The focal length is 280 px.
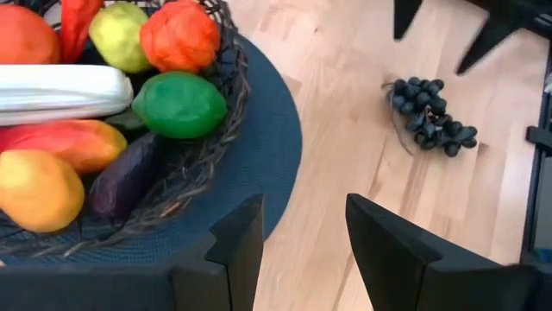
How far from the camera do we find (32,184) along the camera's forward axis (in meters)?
0.22

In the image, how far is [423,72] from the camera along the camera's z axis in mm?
434

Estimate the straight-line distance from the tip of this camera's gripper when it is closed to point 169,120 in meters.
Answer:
0.20

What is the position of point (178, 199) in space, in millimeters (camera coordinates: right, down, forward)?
(-81, 34, 227)

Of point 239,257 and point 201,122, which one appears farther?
point 201,122

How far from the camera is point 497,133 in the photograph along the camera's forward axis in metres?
0.43

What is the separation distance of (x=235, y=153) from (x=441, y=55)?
36.5 centimetres

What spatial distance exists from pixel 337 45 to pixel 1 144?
413mm

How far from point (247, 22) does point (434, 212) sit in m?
0.38

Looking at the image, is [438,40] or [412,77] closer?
[412,77]

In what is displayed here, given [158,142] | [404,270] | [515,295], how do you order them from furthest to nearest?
1. [158,142]
2. [404,270]
3. [515,295]

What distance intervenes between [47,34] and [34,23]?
0.01 meters

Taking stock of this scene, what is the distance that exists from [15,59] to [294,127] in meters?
0.30

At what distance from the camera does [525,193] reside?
410 mm

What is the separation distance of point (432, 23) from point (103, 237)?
543 mm

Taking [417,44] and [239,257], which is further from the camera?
[417,44]

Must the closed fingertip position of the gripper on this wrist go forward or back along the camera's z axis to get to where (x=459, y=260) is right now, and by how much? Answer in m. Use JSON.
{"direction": "back", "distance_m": 0.053}

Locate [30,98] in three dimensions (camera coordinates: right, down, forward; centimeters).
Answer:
(-22.7, -5.5, 25.4)

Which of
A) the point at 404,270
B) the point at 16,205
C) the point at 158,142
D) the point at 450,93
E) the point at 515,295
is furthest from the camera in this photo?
the point at 450,93

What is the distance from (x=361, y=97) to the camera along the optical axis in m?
0.41

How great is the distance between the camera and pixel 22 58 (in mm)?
261

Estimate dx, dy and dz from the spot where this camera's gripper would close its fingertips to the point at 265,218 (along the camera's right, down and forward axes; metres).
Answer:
(-0.026, 0.055, 0.233)

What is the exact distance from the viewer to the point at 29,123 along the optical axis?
10.53 inches

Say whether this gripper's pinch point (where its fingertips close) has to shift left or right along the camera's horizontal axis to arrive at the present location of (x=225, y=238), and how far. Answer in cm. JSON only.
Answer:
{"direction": "left", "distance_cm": 2.3}

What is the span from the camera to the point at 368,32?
43.6 cm

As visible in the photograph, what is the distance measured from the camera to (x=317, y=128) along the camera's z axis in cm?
38.4

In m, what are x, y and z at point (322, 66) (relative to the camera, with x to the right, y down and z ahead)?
(0.064, -0.135, 0.409)
